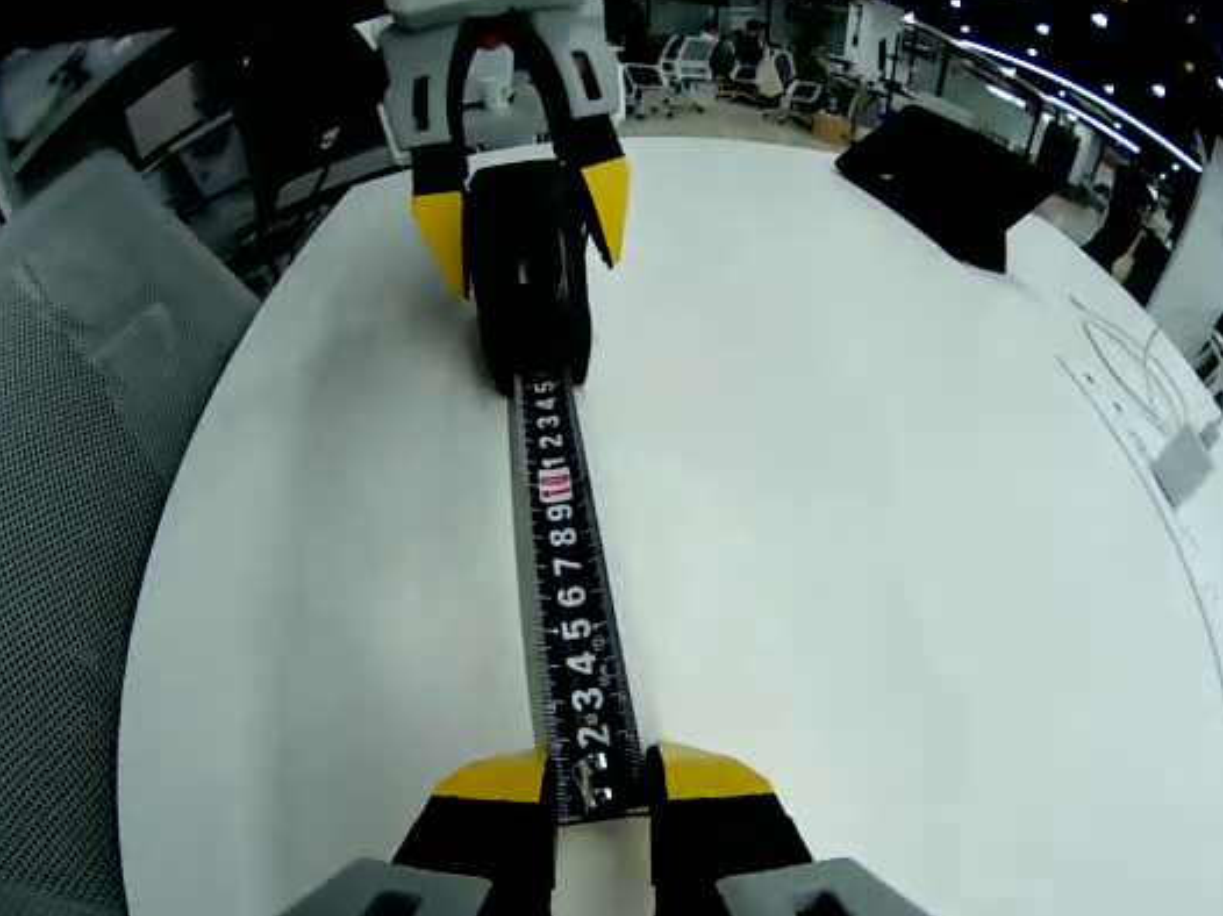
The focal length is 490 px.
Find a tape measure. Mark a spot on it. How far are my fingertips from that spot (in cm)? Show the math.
Where the fingertips would meet: at (603, 745), depth ~ 12.5 cm
Tape measure: at (594, 740), depth ~ 11.7 cm
Ahead = object depth - fingertip depth = 11.7 - 12.5 = -0.8 cm
Right of the fingertips ~ -0.3 cm
Down from the fingertips ~ -0.5 cm
Straight-line distance = sqrt(ahead**2 + right**2 + down**2) = sqrt((-0.8)**2 + (-0.3)**2 + (-0.5)**2) = 1.0 cm
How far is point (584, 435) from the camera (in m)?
0.19
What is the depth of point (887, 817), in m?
0.11
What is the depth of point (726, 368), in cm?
20.7
